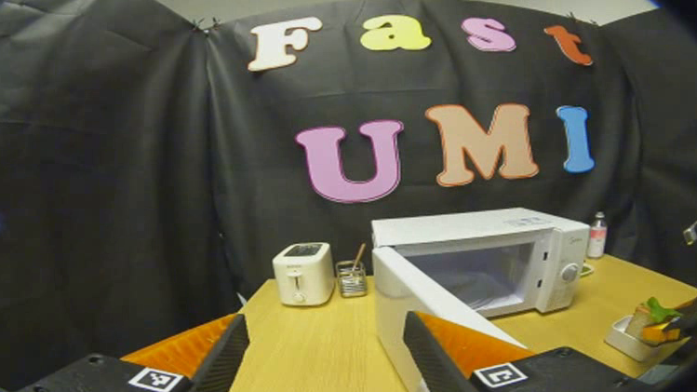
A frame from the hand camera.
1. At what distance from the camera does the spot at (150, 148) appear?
63.6 centimeters
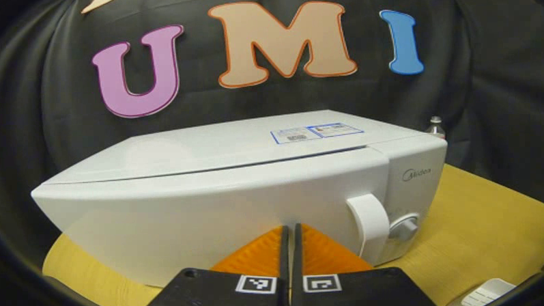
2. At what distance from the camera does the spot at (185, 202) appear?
12.2 centimeters
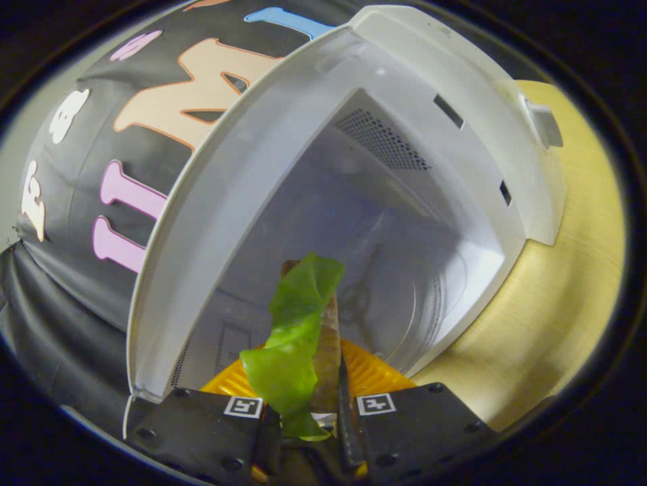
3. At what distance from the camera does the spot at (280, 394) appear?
6.5 centimeters
